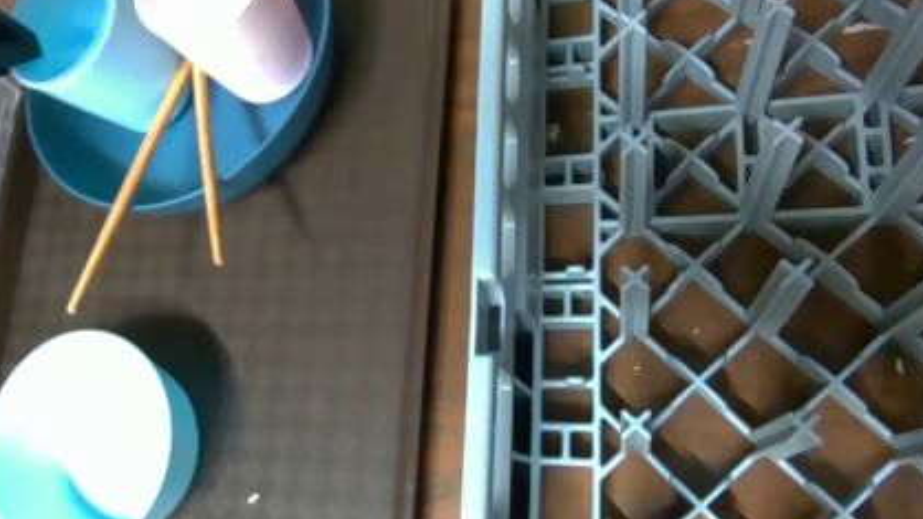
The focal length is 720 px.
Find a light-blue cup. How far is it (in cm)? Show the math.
Location: (107, 65)
Edges: (16, 2), (173, 74)
Apparent size = √((173 - 16)² + (74 - 2)²) = 173 px
Physical size ≈ 9.2 cm
Distance = focal length · physical size / apparent size = 720 · 9.2 / 173 = 38.3 cm
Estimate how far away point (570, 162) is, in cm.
35.6
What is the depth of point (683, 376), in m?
0.315
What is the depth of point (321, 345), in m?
0.392
